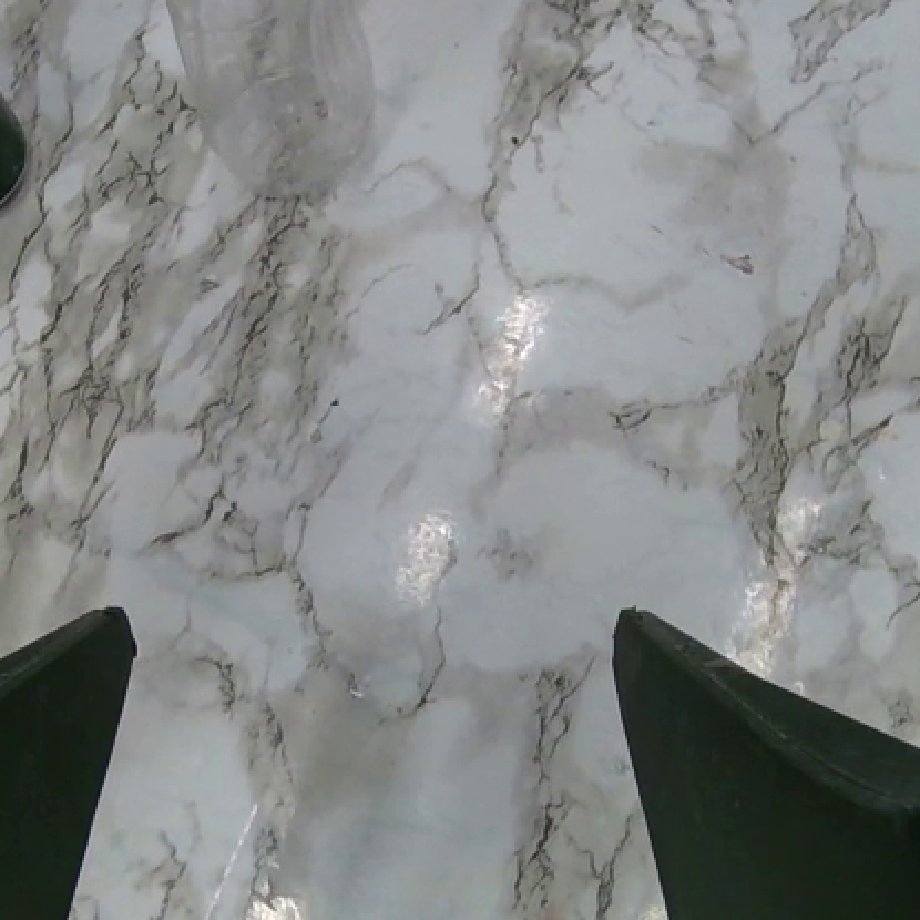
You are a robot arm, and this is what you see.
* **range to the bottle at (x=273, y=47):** 33.1cm.
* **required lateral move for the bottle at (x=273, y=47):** Left.
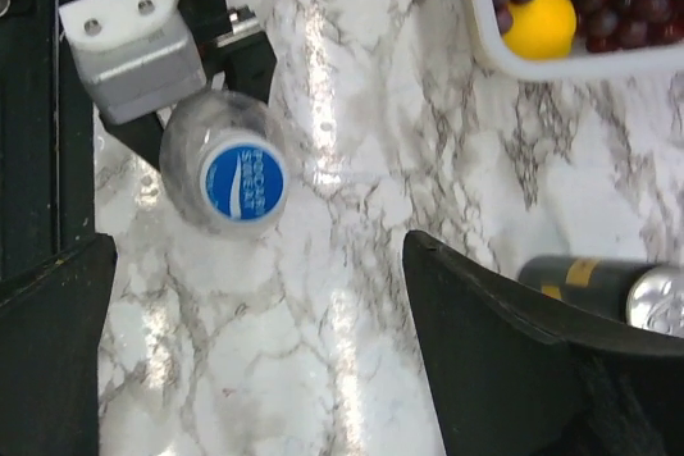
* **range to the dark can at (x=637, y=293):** 28.5cm.
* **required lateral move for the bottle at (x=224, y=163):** Left.
